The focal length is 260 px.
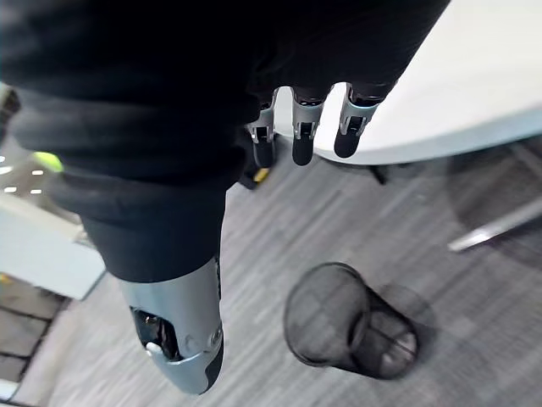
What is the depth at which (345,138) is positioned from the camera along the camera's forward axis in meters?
0.16

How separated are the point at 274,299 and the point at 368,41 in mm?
1144

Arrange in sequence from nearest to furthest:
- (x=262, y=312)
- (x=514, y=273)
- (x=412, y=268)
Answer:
(x=514, y=273)
(x=412, y=268)
(x=262, y=312)

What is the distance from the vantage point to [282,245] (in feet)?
4.27

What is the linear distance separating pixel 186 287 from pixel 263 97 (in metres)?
0.06

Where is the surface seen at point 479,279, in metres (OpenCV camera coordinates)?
(0.537, 0.167, 0.631)

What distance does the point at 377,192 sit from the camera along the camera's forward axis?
1.02 m

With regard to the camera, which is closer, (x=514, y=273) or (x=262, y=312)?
(x=514, y=273)

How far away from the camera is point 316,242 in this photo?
3.699ft

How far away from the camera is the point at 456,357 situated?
1.939 ft

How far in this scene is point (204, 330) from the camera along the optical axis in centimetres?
7.0

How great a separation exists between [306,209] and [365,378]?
0.78 metres

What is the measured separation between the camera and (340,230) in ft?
3.47

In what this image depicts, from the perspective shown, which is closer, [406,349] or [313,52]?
[313,52]

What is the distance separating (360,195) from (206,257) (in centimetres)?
111.3

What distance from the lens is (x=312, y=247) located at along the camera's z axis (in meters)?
1.13

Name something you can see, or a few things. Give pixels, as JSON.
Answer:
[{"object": "mesh bin", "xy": [340, 327]}]

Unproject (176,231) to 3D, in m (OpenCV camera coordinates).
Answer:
(-0.019, 0.004, 0.056)
